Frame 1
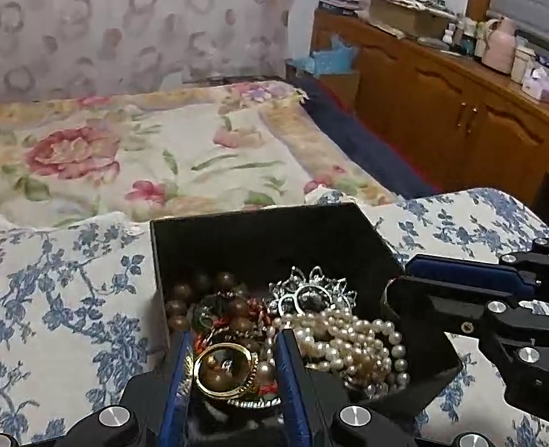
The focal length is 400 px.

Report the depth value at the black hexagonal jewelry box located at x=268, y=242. 241 mm.
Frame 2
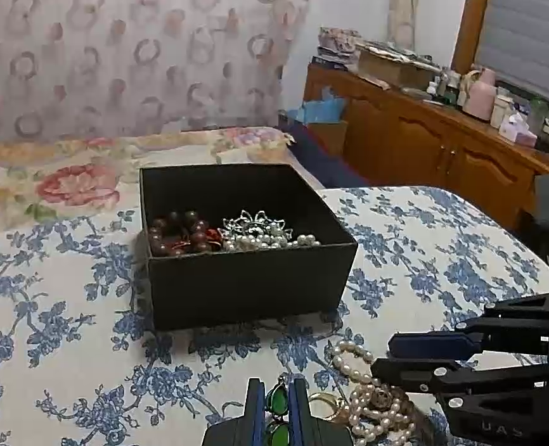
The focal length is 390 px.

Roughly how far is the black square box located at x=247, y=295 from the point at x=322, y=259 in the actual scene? 51 mm.
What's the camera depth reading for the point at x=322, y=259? 236 mm.
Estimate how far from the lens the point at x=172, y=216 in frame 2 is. 317 mm.
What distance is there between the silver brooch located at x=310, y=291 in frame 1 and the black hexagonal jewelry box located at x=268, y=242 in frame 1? 41 mm.
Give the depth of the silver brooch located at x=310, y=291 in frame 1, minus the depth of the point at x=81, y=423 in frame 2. 84 mm.
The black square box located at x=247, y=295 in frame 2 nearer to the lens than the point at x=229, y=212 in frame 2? Yep.
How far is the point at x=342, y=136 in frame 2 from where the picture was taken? 2005 mm.
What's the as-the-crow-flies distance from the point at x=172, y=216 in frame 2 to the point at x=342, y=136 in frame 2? 1801 mm.
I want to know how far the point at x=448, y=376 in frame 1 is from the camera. 158 mm.
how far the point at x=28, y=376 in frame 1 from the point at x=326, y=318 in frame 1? 172 mm.
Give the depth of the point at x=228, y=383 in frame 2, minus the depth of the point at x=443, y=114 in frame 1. -1253 mm.
